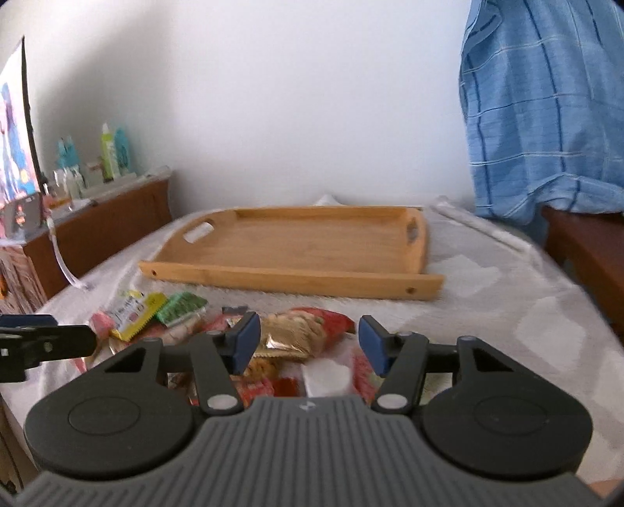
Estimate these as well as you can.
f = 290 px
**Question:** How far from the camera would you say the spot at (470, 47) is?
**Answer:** That's 40.4 centimetres.

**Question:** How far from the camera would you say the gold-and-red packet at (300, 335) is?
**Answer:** That's 18.8 centimetres.

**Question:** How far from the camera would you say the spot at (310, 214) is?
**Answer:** That's 51.6 centimetres.

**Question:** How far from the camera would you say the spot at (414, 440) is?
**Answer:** That's 4.3 centimetres.

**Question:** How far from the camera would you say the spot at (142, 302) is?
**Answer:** That's 26.9 centimetres.

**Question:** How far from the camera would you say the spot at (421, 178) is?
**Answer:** That's 62.8 centimetres.

